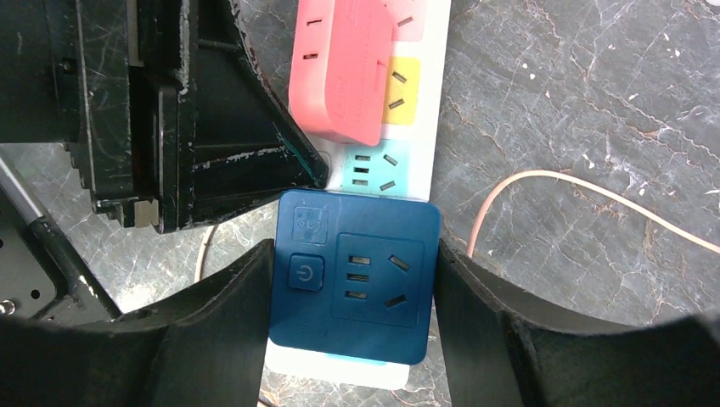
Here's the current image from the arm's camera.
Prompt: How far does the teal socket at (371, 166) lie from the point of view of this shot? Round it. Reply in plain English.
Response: 19 centimeters, roughly.

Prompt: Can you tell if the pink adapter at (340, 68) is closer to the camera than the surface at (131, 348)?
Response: No.

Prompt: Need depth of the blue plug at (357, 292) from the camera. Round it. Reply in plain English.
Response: Somewhere near 13 centimeters.

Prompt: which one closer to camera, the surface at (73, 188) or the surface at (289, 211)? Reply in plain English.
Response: Looks like the surface at (289, 211).

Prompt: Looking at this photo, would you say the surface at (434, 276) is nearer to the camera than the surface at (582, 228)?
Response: Yes.

